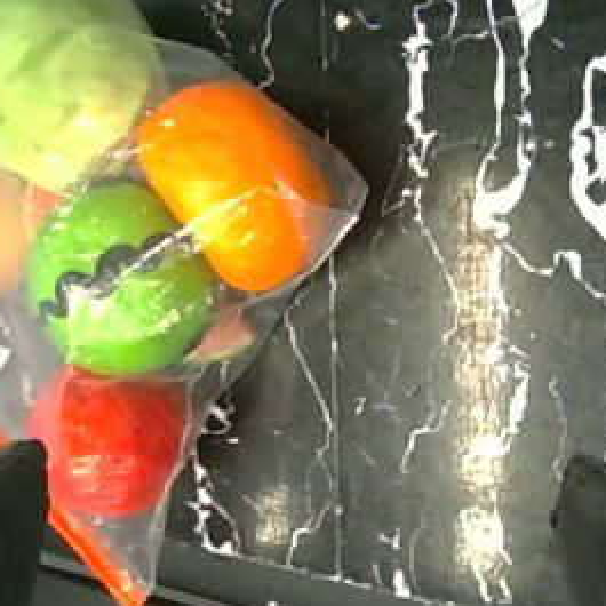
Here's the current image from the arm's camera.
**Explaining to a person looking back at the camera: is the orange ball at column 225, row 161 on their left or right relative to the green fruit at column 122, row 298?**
left

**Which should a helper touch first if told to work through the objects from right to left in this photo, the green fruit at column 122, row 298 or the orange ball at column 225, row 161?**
the orange ball

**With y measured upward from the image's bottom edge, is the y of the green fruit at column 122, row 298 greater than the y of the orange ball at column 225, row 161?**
no

